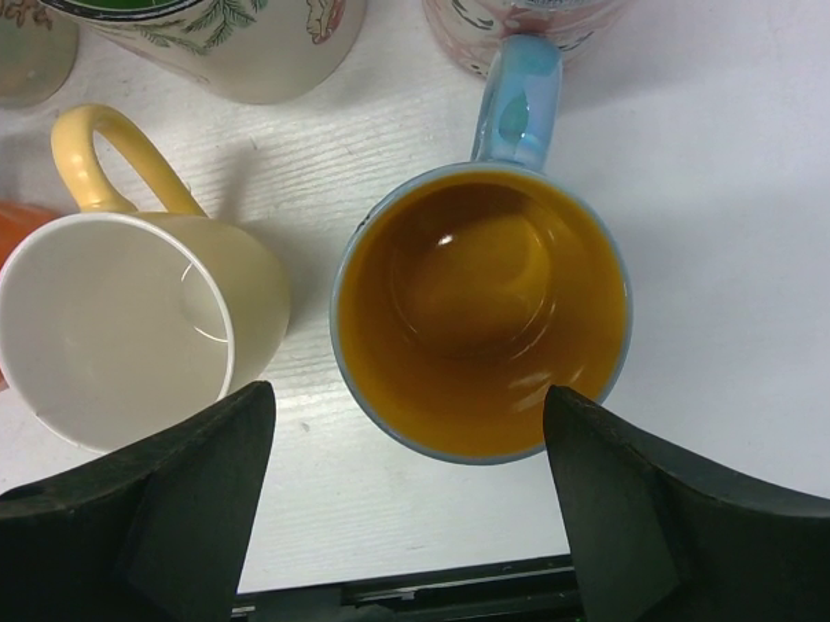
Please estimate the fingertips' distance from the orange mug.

About 196 mm from the orange mug.

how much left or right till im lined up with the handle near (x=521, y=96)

My estimate is 32 mm right.

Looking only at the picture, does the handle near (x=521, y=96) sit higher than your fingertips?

Yes.

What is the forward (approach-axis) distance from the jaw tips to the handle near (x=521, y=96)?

The handle near (x=521, y=96): 65 mm.

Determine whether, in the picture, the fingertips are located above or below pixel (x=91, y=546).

In the picture, the fingertips are above pixel (x=91, y=546).

